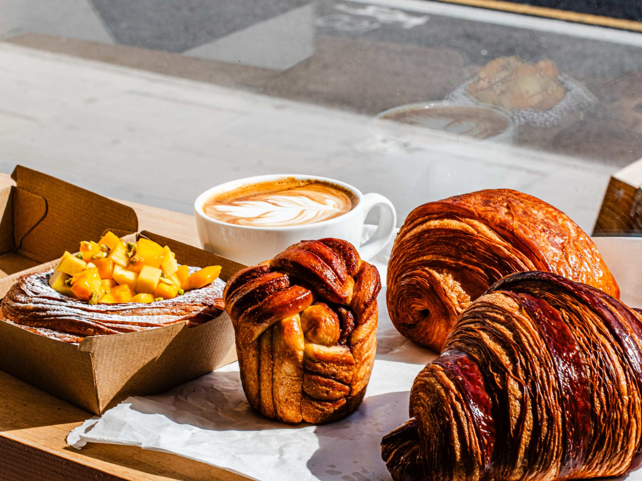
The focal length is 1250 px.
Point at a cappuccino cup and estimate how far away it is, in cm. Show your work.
Pixel: (286, 216)
Endpoints: (195, 218), (394, 213)
Size in the image = sqrt((394 - 195)^2 + (218 - 213)^2) = 199 px
Real size: about 12.0 cm
Distance = focal length * real size / size in the image = 1250 * 12.0 / 199 = 75.4 cm
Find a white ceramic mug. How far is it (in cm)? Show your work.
Pixel: (286, 236)
Endpoints: (197, 228), (394, 220)
Size in the image = sqrt((394 - 197)^2 + (228 - 220)^2) = 197 px
Real size: about 11.6 cm
Distance = focal length * real size / size in the image = 1250 * 11.6 / 197 = 73.6 cm
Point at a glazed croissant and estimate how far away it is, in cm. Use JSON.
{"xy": [543, 390], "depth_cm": 56.8}
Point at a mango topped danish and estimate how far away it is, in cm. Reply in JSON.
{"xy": [114, 292], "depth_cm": 67.0}
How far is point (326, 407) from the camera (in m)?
0.632
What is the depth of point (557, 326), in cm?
58.2
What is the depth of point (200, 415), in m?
0.643
